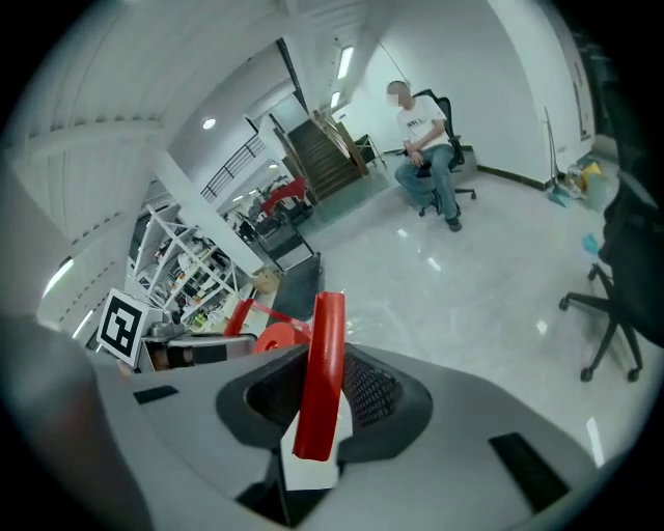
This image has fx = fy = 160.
measured depth of the spot at <410, 167> = 1.2 m
the spot at <397, 247> depth estimate = 1.5 m
camera-to-spot at <317, 127> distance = 4.7 m
camera-to-spot at <414, 310> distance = 0.9 m
distance from camera to the spot at <453, 307> = 0.8 m
greater camera distance (the spot at <437, 219>, the spot at <277, 143>) = the spot at <277, 143>
